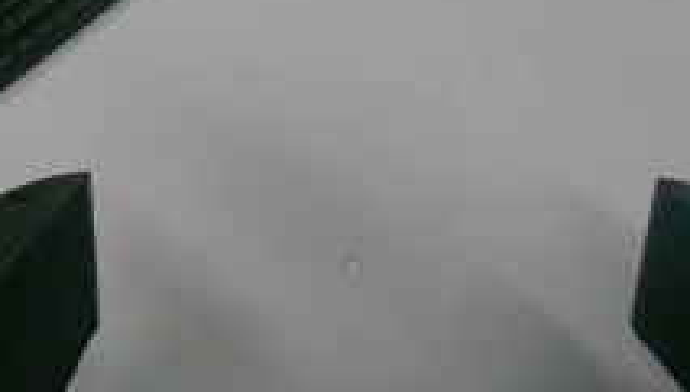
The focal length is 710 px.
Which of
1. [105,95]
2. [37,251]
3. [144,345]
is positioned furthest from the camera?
[105,95]

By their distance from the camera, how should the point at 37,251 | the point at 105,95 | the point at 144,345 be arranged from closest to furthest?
the point at 37,251
the point at 144,345
the point at 105,95

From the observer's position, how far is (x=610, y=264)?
122 millimetres

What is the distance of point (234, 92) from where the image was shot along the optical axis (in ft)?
0.443

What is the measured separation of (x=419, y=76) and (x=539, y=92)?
0.91 inches

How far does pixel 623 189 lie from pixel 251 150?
0.221 ft

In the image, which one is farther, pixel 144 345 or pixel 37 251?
pixel 144 345

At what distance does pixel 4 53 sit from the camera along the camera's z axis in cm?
13.3

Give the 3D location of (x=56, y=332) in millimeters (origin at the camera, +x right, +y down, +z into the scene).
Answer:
(-33, 16, 79)

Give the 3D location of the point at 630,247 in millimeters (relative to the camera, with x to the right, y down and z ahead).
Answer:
(48, 9, 124)

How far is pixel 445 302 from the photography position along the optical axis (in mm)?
118

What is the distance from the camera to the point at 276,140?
13.0 centimetres

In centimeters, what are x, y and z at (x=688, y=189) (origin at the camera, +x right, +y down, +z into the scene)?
(4.2, -0.1, 8.9)

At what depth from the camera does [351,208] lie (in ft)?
0.409

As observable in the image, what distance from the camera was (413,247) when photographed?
0.399 feet

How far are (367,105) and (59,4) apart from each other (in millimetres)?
67

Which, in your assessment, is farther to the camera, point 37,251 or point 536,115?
point 536,115

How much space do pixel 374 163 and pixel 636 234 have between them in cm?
4.7

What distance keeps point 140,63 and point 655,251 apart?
98 mm

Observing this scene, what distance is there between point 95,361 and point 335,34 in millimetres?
77

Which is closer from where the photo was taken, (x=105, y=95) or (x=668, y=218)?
(x=668, y=218)

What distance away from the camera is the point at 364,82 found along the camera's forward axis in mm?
137

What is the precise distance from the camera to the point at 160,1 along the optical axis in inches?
5.70
